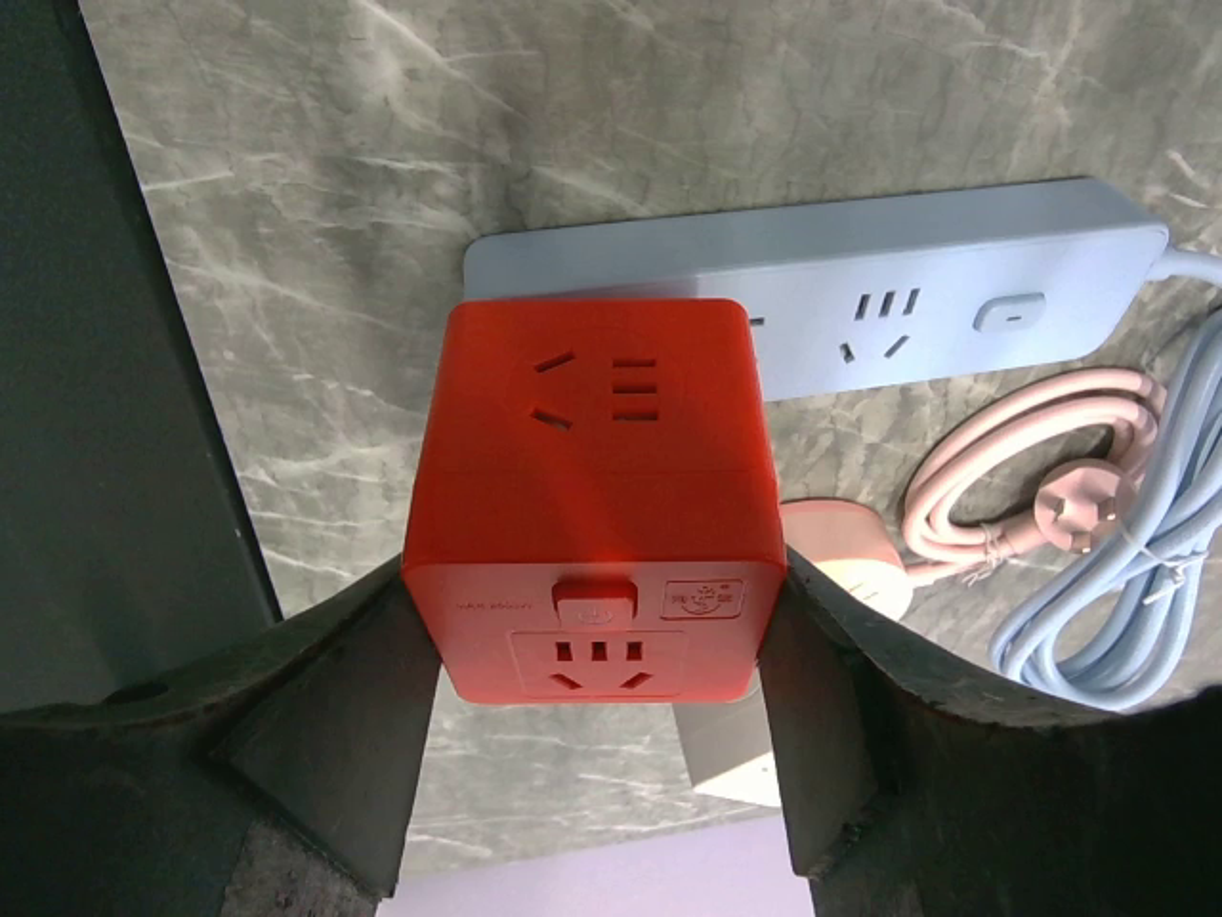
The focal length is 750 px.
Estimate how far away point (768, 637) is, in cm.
12.7
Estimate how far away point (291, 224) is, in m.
0.17
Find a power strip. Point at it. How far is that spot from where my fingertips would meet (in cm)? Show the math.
Where the fingertips would meet: at (598, 548), depth ≈ 14.9 cm
Power strip: at (884, 291), depth ≈ 17.7 cm
Ahead = object depth − fingertip depth = 17.7 − 14.9 = 2.8 cm
Right of the fingertips ≈ 6.7 cm
Down from the fingertips ≈ -5.7 cm
Distance = √(ahead² + right² + down²) = √(2.8² + 6.7² + (-5.7)²) = 9.2 cm
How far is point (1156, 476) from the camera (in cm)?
26.3
